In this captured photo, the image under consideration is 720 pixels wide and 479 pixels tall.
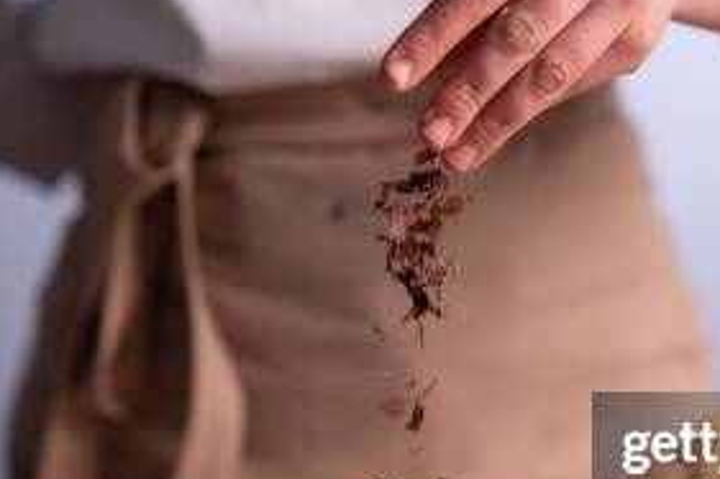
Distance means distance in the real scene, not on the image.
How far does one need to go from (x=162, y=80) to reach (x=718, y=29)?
0.53m

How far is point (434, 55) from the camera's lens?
955mm

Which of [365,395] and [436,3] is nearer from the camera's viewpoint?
[436,3]

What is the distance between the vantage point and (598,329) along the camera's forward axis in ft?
5.30

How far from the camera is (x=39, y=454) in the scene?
166 cm

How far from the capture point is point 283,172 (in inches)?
62.4

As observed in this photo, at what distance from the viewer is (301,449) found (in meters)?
1.59

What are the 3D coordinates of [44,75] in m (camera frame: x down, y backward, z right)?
(-0.16, -1.91, -0.31)

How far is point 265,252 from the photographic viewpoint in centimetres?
159

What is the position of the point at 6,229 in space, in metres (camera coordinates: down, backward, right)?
(-0.01, -2.71, -0.50)

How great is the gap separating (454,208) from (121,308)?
24.7 inches

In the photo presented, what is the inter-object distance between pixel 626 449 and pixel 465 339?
46 cm

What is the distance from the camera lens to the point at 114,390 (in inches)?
64.2

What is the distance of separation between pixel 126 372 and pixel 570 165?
0.42 meters

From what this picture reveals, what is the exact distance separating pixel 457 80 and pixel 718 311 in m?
1.79

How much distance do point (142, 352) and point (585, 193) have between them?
1.32 ft

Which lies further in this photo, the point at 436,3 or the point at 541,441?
the point at 541,441

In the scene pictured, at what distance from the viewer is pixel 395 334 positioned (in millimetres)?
1573

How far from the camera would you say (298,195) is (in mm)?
1584

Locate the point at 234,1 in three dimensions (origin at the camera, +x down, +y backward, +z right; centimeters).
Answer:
(-19, -154, -10)

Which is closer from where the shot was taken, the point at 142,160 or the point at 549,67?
the point at 549,67
